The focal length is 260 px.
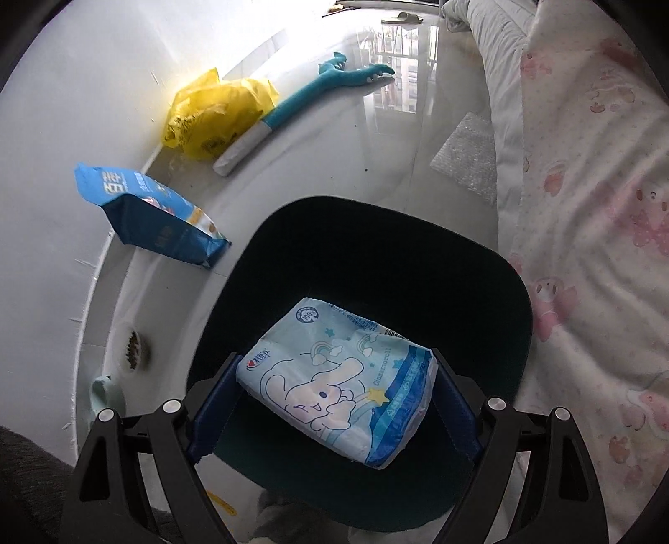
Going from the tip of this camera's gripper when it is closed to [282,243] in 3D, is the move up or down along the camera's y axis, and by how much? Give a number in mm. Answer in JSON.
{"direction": "up", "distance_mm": 68}

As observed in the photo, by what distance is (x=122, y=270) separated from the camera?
566mm

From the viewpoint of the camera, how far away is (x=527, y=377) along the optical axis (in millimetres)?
130

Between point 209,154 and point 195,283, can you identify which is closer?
point 195,283

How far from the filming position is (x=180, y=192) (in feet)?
2.02

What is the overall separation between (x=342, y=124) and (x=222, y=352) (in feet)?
2.05

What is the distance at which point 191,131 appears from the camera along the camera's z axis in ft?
1.64

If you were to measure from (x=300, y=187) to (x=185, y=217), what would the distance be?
25.8 centimetres

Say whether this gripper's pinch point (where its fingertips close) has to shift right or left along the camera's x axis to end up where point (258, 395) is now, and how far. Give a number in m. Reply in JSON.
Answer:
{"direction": "left", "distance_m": 0.031}

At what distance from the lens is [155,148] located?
21.85 inches

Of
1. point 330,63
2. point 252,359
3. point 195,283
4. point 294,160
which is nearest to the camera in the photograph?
point 252,359

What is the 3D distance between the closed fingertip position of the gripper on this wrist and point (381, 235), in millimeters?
102

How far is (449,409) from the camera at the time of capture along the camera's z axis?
0.268 feet

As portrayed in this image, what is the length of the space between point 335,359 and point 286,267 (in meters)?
0.13

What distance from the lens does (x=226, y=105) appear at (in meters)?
0.51

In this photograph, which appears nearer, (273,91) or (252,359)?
(252,359)

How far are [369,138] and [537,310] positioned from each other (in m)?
0.56

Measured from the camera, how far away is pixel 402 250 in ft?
0.64

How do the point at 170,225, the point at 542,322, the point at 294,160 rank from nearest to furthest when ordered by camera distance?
the point at 542,322, the point at 170,225, the point at 294,160

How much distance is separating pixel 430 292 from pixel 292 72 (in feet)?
3.16

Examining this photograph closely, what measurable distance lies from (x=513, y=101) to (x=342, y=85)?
603 millimetres

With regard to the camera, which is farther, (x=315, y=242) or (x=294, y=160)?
(x=294, y=160)

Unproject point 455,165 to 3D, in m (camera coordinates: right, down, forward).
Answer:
(0.276, -0.267, 0.497)

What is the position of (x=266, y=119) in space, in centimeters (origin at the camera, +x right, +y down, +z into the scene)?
(-18.2, -44.0, 57.9)

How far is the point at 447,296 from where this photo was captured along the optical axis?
0.21 m

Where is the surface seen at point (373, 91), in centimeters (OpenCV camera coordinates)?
(11.9, -57.5, 61.4)

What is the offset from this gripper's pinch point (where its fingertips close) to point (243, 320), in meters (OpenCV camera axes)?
(-0.074, -0.005, 0.070)
